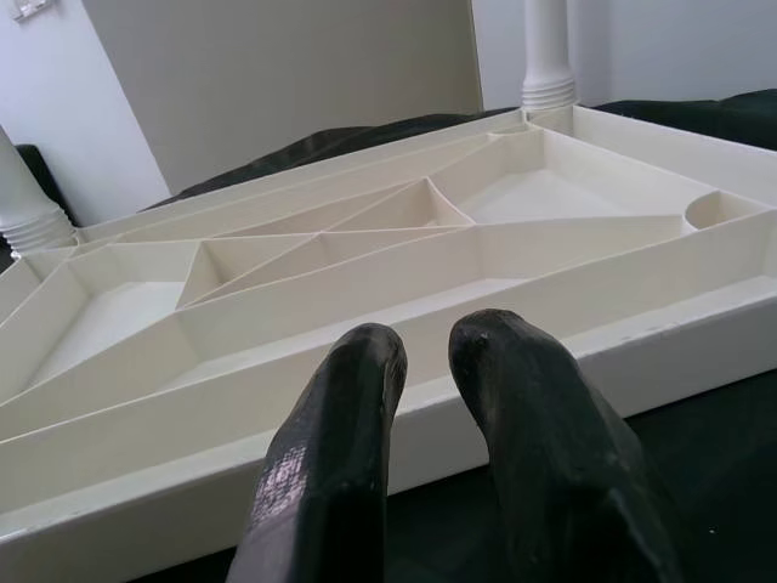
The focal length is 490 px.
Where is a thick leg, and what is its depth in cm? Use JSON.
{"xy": [311, 462], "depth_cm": 6.1}
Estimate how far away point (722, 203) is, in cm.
19.3
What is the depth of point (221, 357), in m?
0.226
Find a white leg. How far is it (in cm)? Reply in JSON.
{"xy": [549, 84], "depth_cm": 41.4}
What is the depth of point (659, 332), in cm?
14.6
